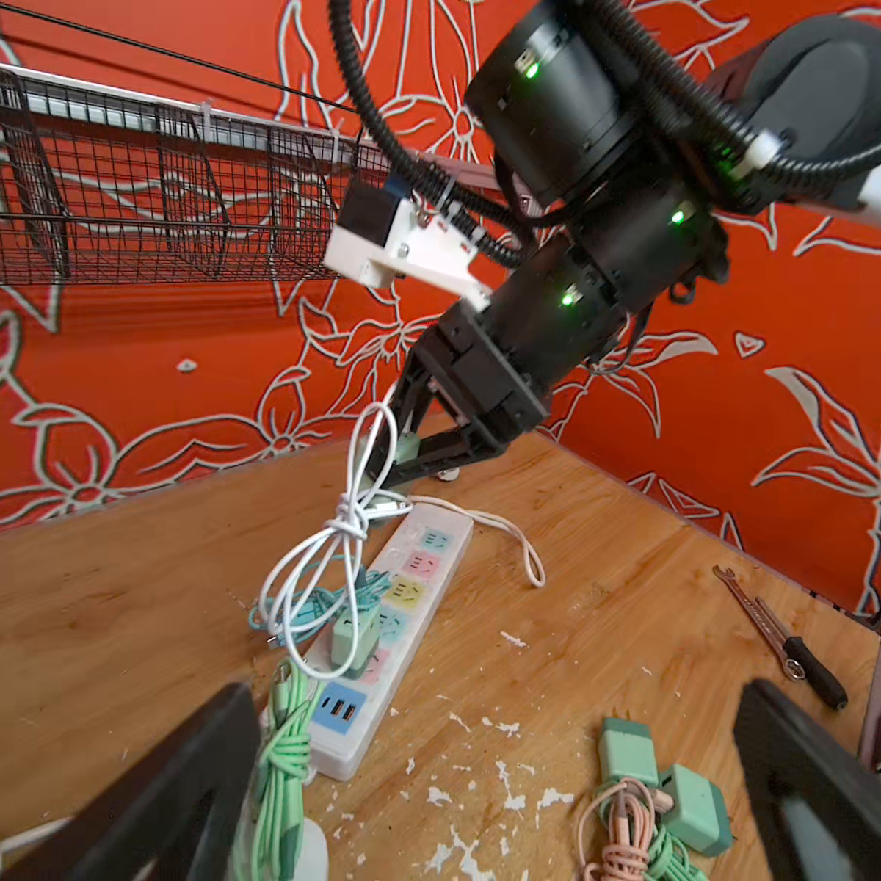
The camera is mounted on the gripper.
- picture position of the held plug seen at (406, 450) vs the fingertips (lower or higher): Higher
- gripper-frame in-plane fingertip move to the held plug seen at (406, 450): Left by 4cm; down by 4cm
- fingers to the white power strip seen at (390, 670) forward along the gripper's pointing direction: 23cm
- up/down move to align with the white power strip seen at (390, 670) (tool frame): Down by 28cm
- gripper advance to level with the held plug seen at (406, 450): 17cm
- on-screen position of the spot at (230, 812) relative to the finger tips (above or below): Below
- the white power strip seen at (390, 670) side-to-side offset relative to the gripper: Left by 9cm
